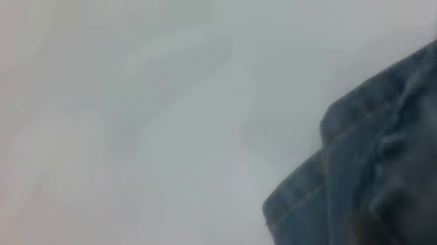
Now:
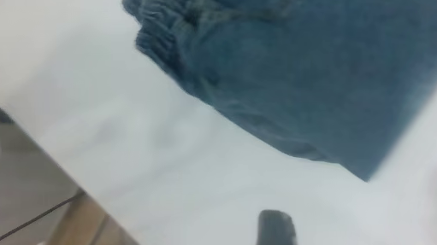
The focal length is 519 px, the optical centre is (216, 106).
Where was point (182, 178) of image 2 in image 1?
out of view
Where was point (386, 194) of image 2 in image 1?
out of view
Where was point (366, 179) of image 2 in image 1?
out of view
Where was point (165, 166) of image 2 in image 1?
out of view
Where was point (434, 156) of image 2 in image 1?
out of view
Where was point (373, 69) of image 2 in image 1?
out of view
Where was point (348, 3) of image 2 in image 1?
out of view
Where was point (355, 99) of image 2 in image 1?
out of view
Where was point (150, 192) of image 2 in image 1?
out of view
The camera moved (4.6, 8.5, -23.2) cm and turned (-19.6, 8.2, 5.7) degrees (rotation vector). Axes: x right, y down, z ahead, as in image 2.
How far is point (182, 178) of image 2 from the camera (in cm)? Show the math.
Match in image 1: out of view, so can't triangulate
Estimated depth ≈ 50.3 cm
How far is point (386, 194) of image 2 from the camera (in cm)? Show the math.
Match in image 1: out of view, so can't triangulate
Estimated depth ≈ 42.0 cm
